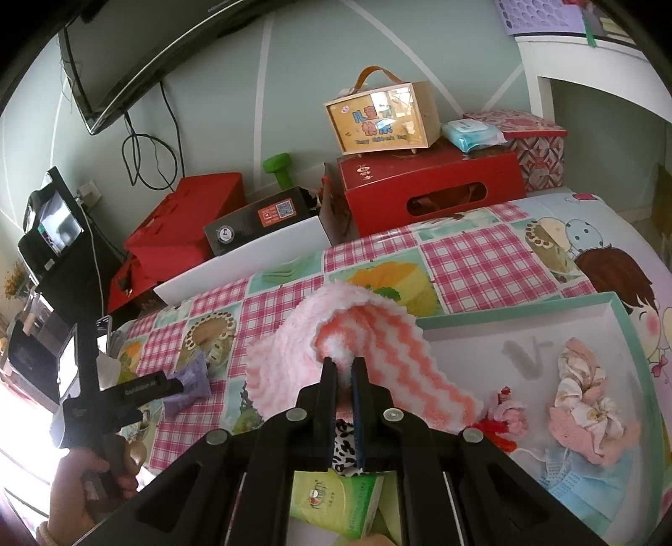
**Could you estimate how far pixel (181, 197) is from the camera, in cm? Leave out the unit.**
51.4

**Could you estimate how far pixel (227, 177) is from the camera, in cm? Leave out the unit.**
55.0

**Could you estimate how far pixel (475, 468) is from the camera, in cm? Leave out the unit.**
4.9

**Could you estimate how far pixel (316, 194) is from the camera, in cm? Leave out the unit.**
38.2

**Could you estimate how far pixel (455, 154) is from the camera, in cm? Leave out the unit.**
37.8

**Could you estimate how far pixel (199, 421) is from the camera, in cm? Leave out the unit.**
23.5

